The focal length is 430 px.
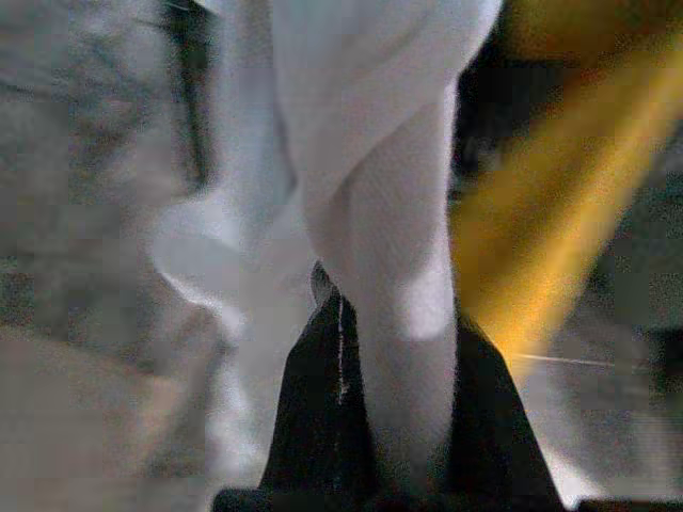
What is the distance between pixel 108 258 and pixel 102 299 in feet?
0.26

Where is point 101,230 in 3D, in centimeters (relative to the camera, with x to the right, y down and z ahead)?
(-46.1, -4.2, 82.5)

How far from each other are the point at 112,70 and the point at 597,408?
1110mm

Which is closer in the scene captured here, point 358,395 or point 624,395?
point 358,395

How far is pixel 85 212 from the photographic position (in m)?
0.84

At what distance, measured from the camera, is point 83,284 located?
0.78 m

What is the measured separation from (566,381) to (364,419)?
33.24 inches

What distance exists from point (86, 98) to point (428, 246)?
3.817ft

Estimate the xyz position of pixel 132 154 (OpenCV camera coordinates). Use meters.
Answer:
(-0.446, -0.209, 0.917)

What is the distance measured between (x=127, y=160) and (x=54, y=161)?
5.60 inches

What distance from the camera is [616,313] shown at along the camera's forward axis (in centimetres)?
81.3

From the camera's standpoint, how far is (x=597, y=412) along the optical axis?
0.76 m

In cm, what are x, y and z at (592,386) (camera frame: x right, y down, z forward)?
(44.6, 23.9, 77.6)

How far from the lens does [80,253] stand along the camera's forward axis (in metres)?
0.80

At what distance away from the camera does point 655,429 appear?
2.480ft

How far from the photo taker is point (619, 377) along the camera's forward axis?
2.583 feet

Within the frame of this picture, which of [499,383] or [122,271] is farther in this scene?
[122,271]

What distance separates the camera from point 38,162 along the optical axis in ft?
2.90

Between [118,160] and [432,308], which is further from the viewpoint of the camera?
[118,160]

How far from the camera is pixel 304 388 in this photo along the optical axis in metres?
0.06

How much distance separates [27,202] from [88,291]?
23.7cm
